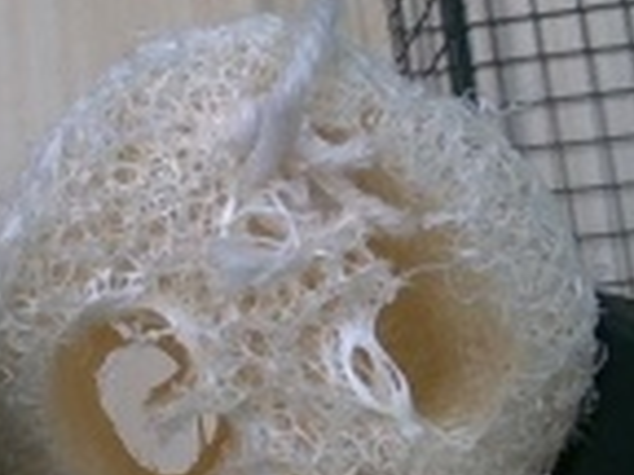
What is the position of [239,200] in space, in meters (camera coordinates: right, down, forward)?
(-0.007, -0.003, 0.080)

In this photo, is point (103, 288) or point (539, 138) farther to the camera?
point (539, 138)

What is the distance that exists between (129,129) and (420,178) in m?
0.025

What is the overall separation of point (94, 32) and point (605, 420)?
0.217 m

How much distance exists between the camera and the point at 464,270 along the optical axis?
8.5 centimetres

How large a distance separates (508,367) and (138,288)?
3.3 cm

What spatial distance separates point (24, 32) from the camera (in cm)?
27.2

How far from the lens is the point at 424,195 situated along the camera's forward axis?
0.084m

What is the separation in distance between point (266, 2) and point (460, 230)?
0.208m

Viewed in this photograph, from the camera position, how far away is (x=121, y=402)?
0.082m

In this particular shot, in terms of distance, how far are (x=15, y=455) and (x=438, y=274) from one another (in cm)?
4.1

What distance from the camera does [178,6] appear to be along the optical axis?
27.7cm

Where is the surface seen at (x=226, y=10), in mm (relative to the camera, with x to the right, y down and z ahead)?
(-27, -65, 278)

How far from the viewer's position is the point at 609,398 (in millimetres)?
92

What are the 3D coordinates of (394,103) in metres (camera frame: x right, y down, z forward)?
(0.006, -0.011, 0.084)

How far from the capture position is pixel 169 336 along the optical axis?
8.0 centimetres

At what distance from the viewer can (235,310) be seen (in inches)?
3.13

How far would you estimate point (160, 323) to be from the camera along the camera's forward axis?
81 millimetres
